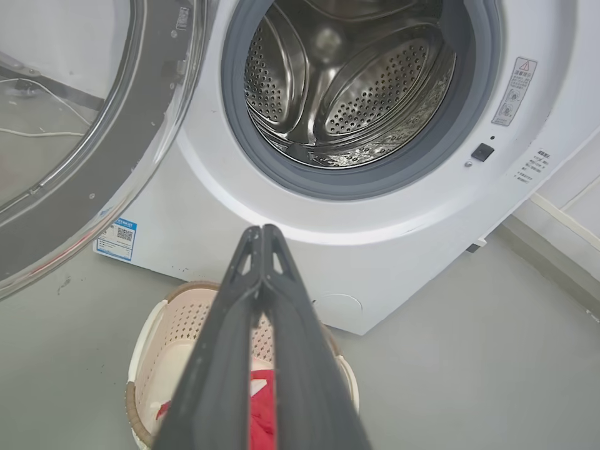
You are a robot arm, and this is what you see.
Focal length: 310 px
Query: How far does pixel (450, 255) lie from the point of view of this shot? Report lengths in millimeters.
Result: 556 millimeters
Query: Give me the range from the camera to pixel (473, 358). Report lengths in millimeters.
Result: 894 millimeters
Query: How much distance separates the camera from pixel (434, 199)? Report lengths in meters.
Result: 0.503 meters
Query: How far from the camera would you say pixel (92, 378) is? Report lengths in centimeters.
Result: 44.9 centimeters
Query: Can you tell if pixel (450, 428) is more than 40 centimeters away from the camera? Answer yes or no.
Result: yes
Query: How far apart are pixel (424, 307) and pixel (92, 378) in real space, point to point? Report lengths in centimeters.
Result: 86.1 centimeters
